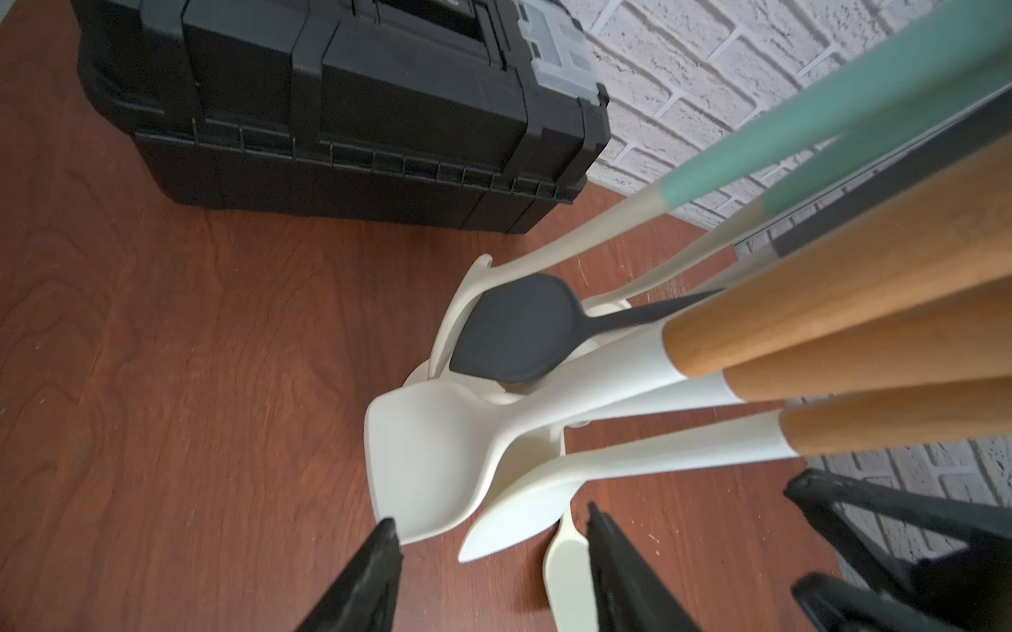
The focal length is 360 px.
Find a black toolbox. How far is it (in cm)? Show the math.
Pixel: (340, 110)
Edge pixels: (103, 116), (607, 116)
Size in pixels = 607 - 103 = 504 px
True size ≈ 39.2 cm
Distance from the camera = focal length * true size / size in pixels = 360 * 39.2 / 504 = 28.0 cm
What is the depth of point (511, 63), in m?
0.311
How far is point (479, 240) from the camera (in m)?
0.459
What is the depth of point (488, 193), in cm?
37.6
